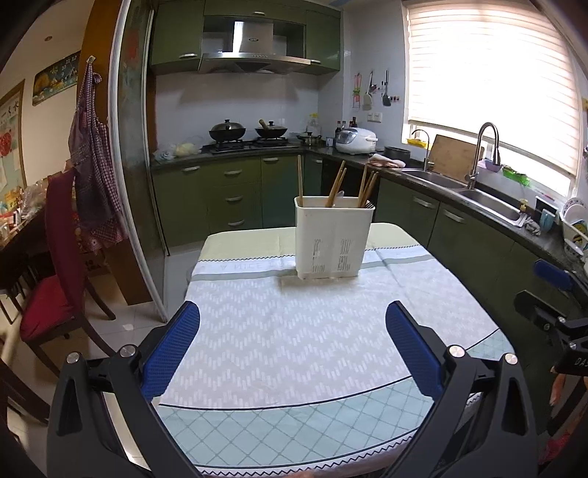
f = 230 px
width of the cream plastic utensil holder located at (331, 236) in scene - 0.14 m
